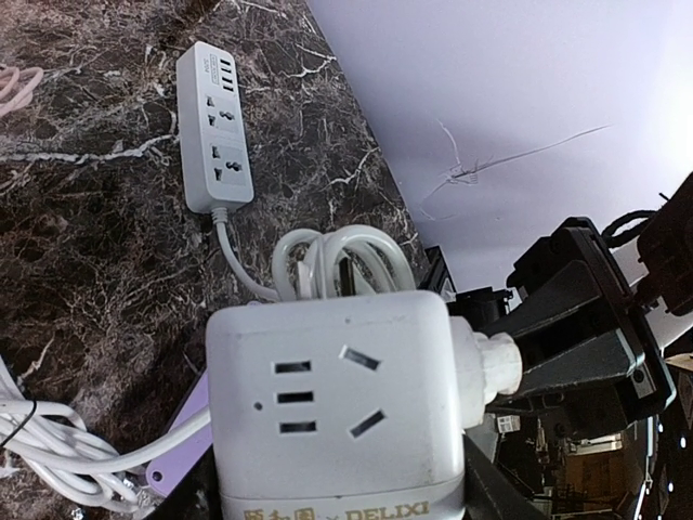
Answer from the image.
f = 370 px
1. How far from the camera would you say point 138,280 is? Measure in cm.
23.0
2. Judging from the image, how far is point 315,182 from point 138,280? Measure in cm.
25.6
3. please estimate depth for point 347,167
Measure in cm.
50.6
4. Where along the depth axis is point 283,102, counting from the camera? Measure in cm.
41.8
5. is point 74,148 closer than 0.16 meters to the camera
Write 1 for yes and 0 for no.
0
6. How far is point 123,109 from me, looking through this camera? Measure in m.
0.241
